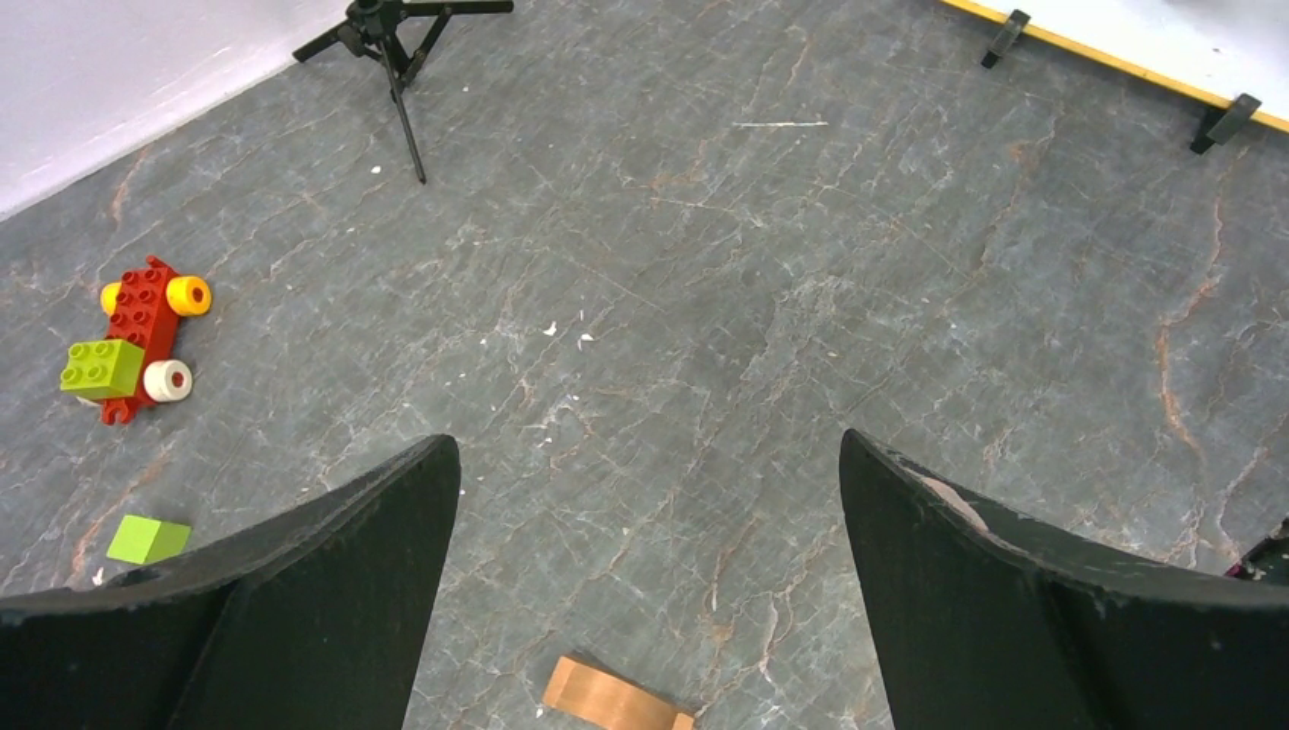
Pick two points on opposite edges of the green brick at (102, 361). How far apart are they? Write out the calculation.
Physical size ≈ 3.6 cm
Opposite edges: (102, 341), (102, 399)
Size in the image = 399 - 341 = 58 px
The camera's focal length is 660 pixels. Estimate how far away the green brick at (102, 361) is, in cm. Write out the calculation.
Distance = focal length * physical size / size in the image = 660 * 3.6 / 58 = 41.0 cm
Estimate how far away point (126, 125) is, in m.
0.532
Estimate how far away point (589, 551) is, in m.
0.382
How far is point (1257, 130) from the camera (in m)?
0.456
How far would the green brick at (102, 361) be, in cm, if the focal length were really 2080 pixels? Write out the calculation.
Distance = focal length * physical size / size in the image = 2080 * 3.6 / 58 = 129.1 cm
